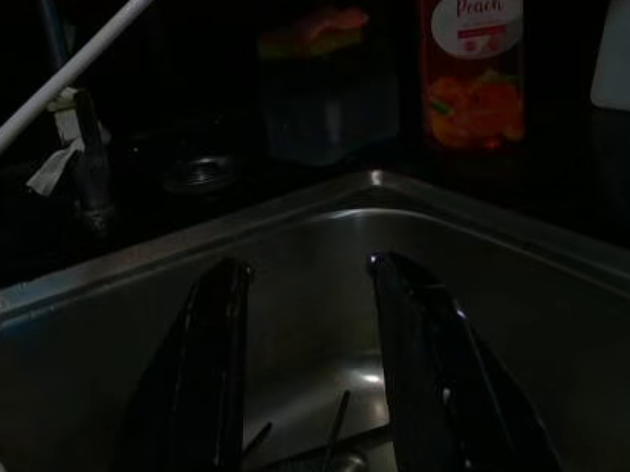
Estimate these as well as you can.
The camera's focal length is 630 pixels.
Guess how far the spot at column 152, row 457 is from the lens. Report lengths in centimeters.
Approximately 6.8 centimeters.

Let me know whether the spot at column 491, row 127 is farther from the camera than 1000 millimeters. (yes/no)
No.

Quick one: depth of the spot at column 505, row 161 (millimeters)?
Approximately 554 millimeters.

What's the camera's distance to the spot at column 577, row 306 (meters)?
Approximately 0.438 meters.

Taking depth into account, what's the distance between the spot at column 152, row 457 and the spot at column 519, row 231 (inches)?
Approximately 17.7 inches.

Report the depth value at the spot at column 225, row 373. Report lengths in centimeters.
Approximately 7.9 centimeters.

